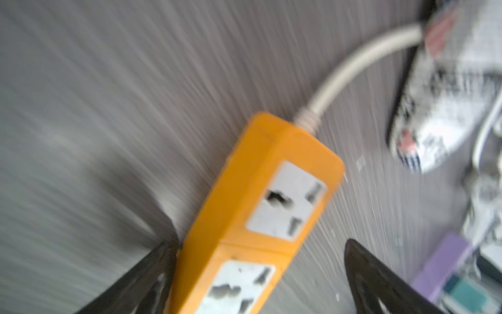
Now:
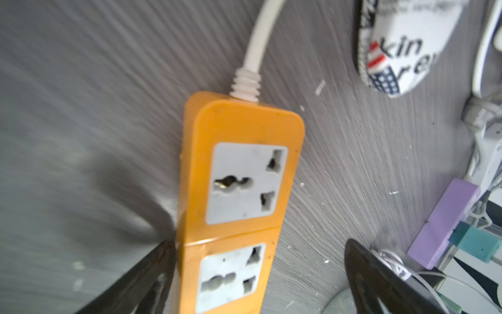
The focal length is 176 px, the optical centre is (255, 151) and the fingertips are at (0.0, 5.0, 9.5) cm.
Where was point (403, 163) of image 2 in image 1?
[410, 217]
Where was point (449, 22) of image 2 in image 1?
[462, 129]
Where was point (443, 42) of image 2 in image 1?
[457, 143]
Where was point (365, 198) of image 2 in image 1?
[376, 244]
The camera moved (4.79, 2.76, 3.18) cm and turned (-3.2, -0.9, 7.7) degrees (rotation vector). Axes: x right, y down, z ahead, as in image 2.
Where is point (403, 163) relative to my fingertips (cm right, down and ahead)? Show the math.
Same point in image 1: (410, 217)
Lens distortion: small, but non-square pixels can throw off triangulation
Depth by eye ≈ 19.8 cm
Right of the camera = (x − centre x) × depth ÷ focal length = (403 − 255) × 19.8 ÷ 176 = 16.7 cm
Down from the camera = (y − centre y) × depth ÷ focal length = (163 − 151) × 19.8 ÷ 176 = 1.4 cm
Offset = (right, down, depth) − fingertips = (16.7, 1.4, 19.8) − (0.0, 5.0, 9.5) = (16.7, -3.6, 10.3) cm
If I closed now, would that point be between the fingertips? no
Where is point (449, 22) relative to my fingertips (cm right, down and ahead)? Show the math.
Same point in image 1: (462, 129)
Lens distortion: small
With the camera's turn undone = (462, 129) rotated by (3.2, 0.9, -7.7) degrees = (466, 90)
Shift in y = 90 − 22 = 68 px
Pixels from centre = 90 − 151 = -61 px
Depth = (focal length × move down − pixels from centre × move ahead) ÷ shift = (176 × 2.76 − (-61) × 3.18) ÷ 68 = (485.76 − (-193.98)) ÷ 68 = 679.74 ÷ 68 = 10.0 cm
Right of the camera ≈ 11.1 cm
Down from the camera ≈ -6.9 cm
Offset = (right, down, depth) − fingertips = (11.1, -6.9, 10.0) − (0.0, 5.0, 9.5) = (11.1, -11.9, 0.5) cm
If I closed now, would that point be between the fingertips? no
